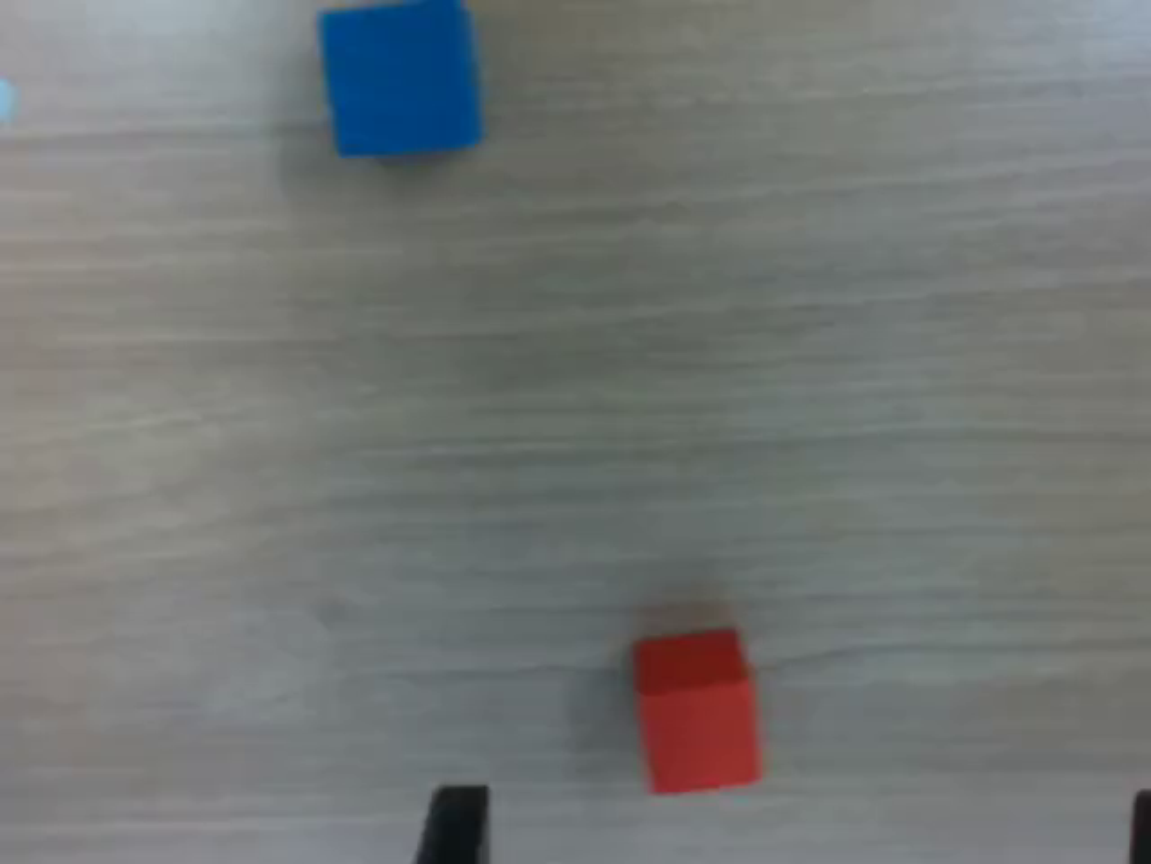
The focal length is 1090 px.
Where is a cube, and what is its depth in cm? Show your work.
Position in the image: (693, 679)
Opposite edges: (687, 633), (707, 789)
Span in the image = sqrt((707 - 687)^2 + (789 - 633)^2) = 157 px
Physical span ≈ 3.5 cm
Distance = focal length * physical span / span in the image = 1090 * 3.5 / 157 = 24.3 cm
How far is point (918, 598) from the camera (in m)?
0.259
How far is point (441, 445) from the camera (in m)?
0.246
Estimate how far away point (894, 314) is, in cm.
23.9
